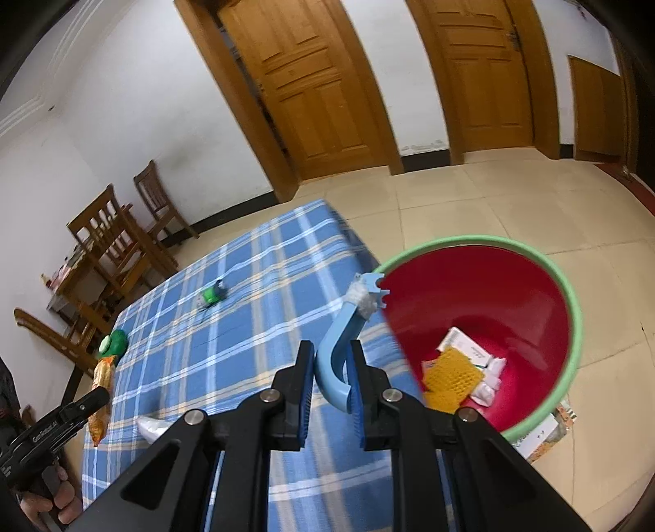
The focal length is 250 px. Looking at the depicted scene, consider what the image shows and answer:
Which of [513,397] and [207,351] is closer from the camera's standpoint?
[207,351]

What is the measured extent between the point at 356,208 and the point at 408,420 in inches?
58.35

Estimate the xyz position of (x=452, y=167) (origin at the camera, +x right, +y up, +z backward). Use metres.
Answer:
(0.843, 0.794, -1.425)

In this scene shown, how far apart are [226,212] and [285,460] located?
7.329ft

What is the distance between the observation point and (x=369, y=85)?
1.16 m

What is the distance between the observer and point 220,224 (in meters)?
2.16

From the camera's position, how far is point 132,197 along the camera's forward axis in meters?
1.94

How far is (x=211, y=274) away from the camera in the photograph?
0.38m

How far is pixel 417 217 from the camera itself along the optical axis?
1192 millimetres

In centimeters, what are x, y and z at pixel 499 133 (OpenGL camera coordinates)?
(132.1, 117.0, -134.1)

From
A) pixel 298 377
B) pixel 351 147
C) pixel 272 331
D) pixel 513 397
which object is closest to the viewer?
pixel 298 377

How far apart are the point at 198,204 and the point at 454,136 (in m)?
2.17

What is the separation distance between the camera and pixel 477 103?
122.1cm

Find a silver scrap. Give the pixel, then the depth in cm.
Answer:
(151, 428), 16.4 cm

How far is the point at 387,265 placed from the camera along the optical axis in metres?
0.29

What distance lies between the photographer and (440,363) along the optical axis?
351 mm

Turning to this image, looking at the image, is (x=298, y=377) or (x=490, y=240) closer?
(x=298, y=377)

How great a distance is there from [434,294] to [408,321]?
2.21 inches
